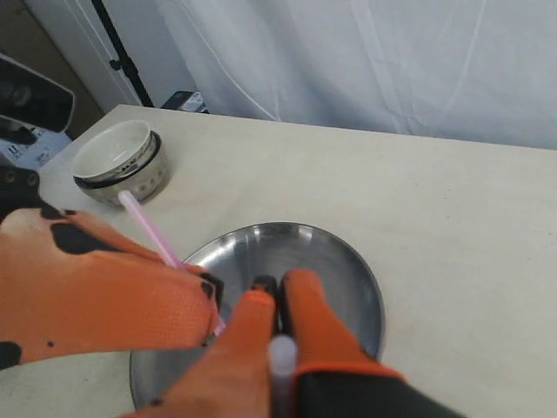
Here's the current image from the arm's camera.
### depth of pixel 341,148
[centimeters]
62.0 cm

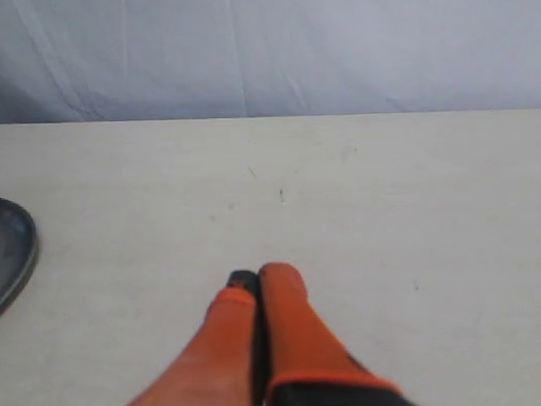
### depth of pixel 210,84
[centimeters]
73.7 cm

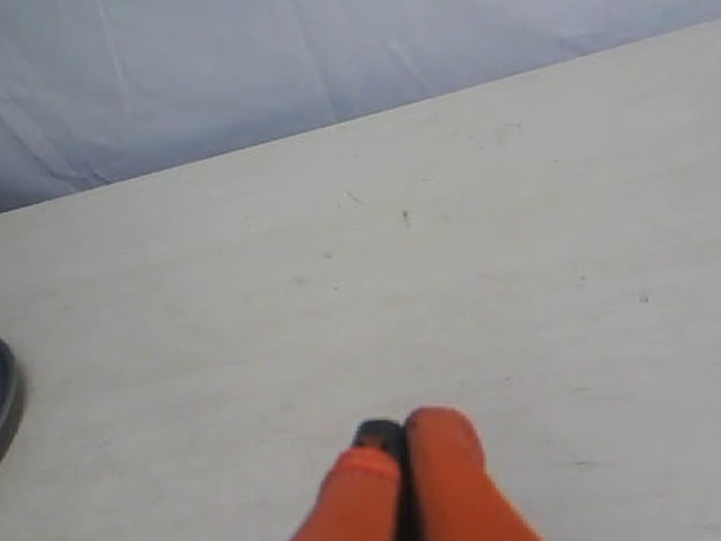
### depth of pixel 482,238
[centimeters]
48.5 cm

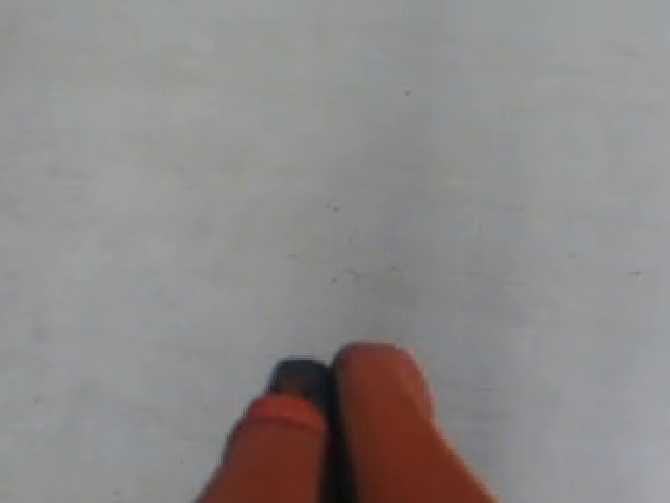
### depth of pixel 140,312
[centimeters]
39.1 cm

